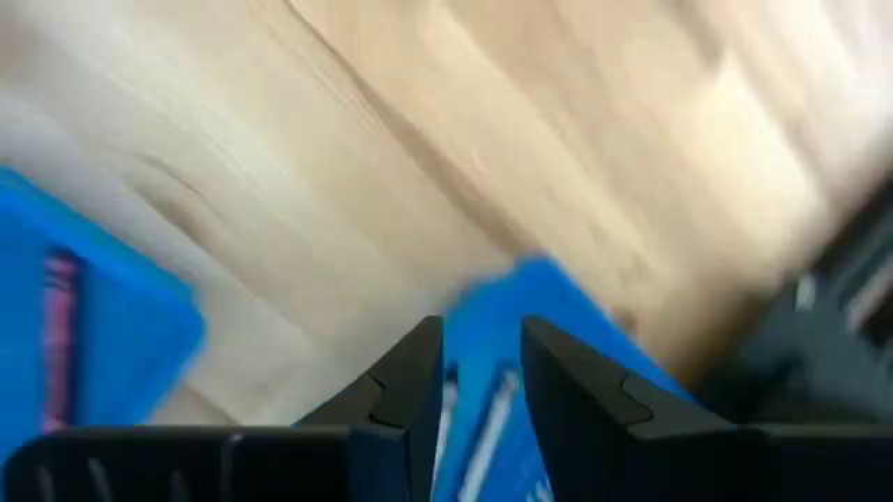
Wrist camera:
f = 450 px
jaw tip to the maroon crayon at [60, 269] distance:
16.0 centimeters
